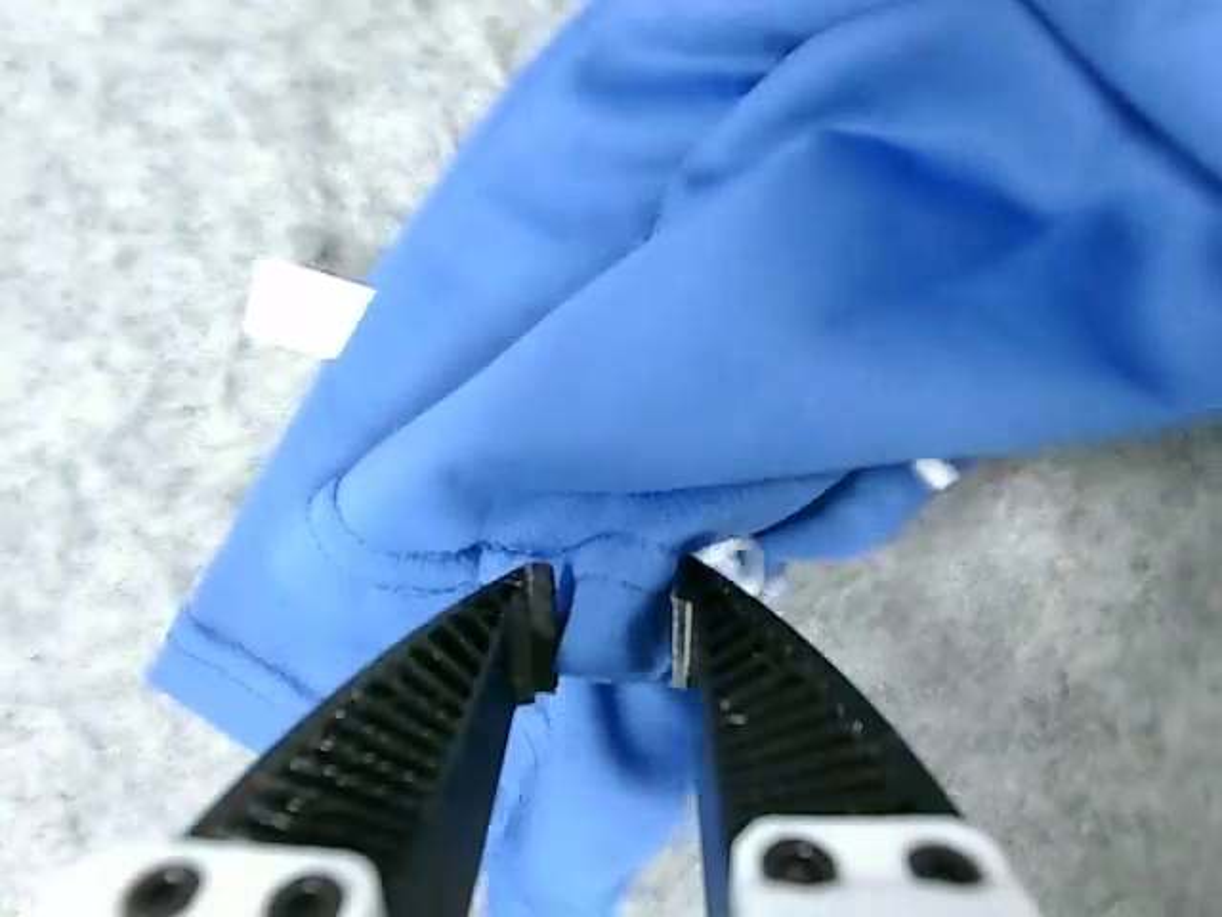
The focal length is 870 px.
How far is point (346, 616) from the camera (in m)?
0.16
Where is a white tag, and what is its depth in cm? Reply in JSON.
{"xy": [306, 306], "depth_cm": 15.8}
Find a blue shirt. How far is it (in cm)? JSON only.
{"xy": [764, 249], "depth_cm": 13.1}
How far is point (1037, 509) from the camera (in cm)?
15.2
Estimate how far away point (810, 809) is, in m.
0.08
